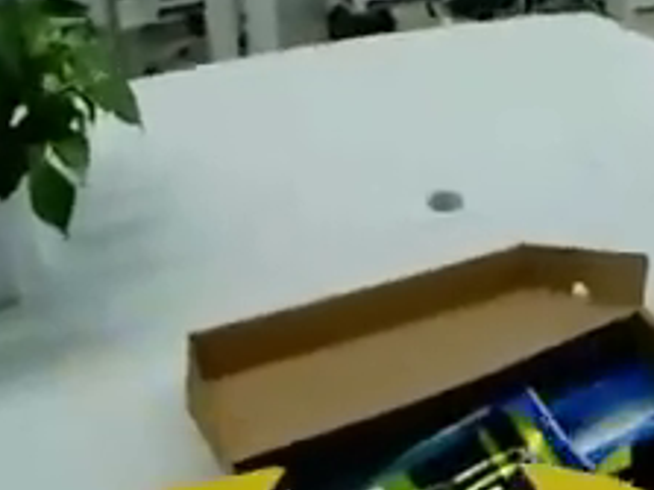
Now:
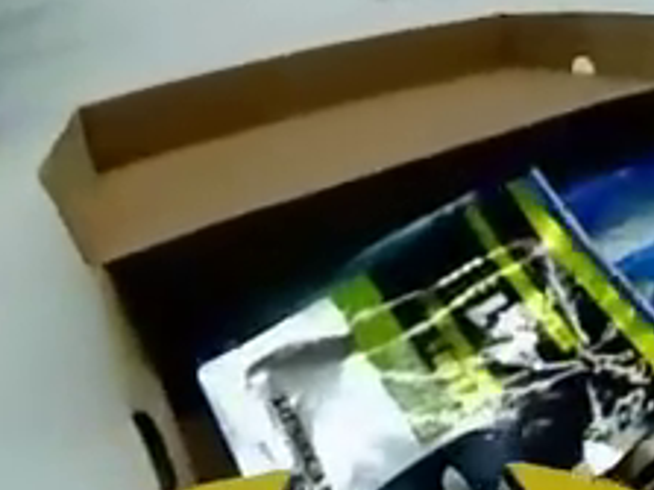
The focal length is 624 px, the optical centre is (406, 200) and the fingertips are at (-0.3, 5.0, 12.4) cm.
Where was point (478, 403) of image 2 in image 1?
out of view
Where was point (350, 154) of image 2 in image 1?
[399, 381]
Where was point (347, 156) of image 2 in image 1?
[396, 384]
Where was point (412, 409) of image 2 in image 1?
out of view
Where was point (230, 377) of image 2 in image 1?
out of view
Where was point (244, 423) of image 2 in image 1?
out of view
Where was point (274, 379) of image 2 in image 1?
out of view
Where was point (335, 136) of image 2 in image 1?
[388, 360]
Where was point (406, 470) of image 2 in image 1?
out of view
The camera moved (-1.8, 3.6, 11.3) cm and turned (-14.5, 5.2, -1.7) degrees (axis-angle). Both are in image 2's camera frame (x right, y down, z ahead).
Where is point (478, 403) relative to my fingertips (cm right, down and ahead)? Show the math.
In image 1: out of view, so can't triangulate
Depth ≈ 21.8 cm
Right of the camera ≈ 2.6 cm
Down from the camera ≈ 7.4 cm
From the fingertips = (right, down, depth) - fingertips = (2.6, 7.4, 21.8) - (-0.3, 5.0, 12.4) = (2.9, 2.4, 9.4) cm
Between the fingers? no
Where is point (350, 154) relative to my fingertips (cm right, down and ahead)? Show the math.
In image 1: (399, 381)
Lens distortion: too large to triangulate
Depth ≈ 28.7 cm
Right of the camera = (x - centre x) * depth / focal length = (350 - 406) * 28.7 / 624 = -2.6 cm
Down from the camera = (y - centre y) * depth / focal length = (154 - 200) * 28.7 / 624 = -2.1 cm
From the fingertips = (right, down, depth) - fingertips = (-2.6, -2.1, 28.7) - (-0.3, 5.0, 12.4) = (-2.3, -7.1, 16.3) cm
Between the fingers? no
